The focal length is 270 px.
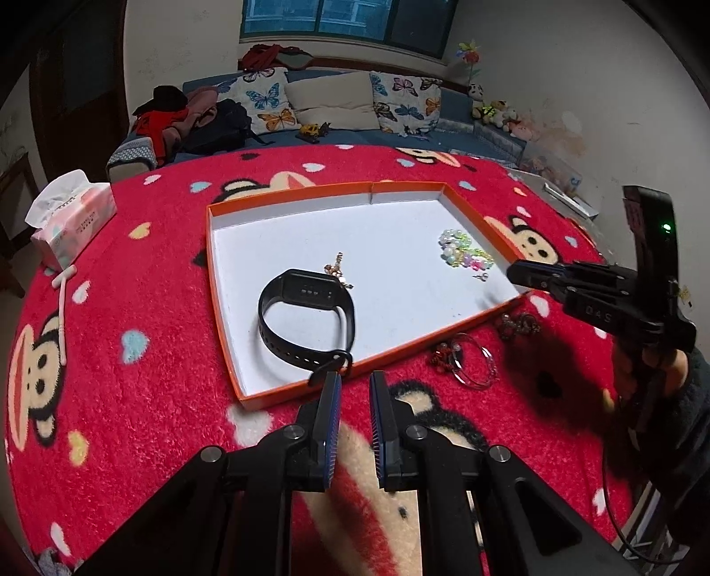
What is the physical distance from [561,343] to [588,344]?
0.058 meters

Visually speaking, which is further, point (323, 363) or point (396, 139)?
point (396, 139)

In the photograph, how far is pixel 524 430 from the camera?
0.175m

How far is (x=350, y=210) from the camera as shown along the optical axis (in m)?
0.296

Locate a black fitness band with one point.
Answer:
[306, 319]

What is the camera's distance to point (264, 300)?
18.7 centimetres

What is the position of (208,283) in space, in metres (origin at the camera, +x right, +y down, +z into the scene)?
(-0.127, -0.021, 0.212)

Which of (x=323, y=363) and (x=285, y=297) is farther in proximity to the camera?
(x=285, y=297)

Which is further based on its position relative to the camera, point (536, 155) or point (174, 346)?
point (536, 155)

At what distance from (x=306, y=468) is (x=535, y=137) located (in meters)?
2.478

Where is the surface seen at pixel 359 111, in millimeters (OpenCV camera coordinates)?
(26, -1285, 1446)

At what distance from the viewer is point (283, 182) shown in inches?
12.64

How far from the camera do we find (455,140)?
1670 millimetres

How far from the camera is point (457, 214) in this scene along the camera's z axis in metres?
0.331

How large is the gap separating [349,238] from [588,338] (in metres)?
0.321

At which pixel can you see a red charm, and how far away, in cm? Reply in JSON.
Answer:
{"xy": [443, 356], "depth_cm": 20.4}

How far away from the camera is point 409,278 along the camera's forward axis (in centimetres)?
25.0

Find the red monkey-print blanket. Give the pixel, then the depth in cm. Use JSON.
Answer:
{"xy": [132, 265], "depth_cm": 20.9}

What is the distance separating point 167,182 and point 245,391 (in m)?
0.346

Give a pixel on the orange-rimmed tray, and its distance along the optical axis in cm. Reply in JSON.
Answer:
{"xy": [284, 195], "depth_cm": 25.6}

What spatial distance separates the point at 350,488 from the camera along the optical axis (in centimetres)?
14.1
